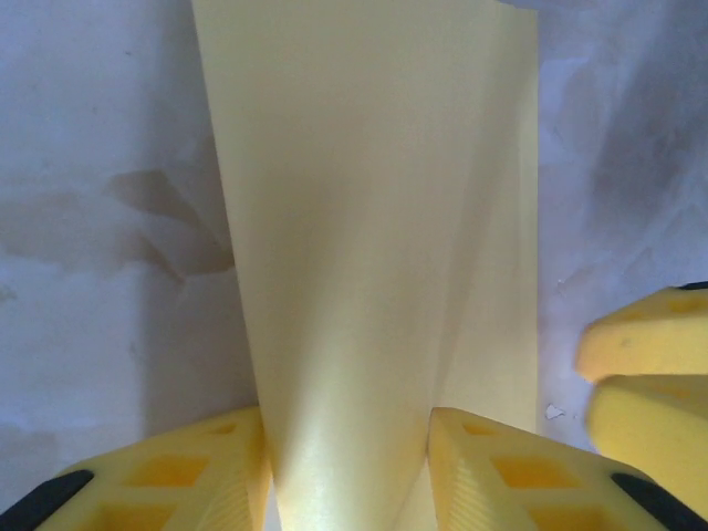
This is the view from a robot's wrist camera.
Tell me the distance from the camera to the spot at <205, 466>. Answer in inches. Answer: Approximately 2.7 inches
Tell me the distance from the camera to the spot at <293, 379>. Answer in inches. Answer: Approximately 3.5 inches
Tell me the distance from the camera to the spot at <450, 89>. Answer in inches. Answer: Approximately 4.0 inches
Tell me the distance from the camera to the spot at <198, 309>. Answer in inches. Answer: Approximately 3.3 inches
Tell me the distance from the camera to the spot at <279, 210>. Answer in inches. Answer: Approximately 3.3 inches
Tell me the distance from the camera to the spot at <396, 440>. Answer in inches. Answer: Approximately 4.1 inches
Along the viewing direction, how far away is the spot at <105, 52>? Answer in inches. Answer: Approximately 2.7 inches
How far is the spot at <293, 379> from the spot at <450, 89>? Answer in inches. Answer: Approximately 2.9 inches
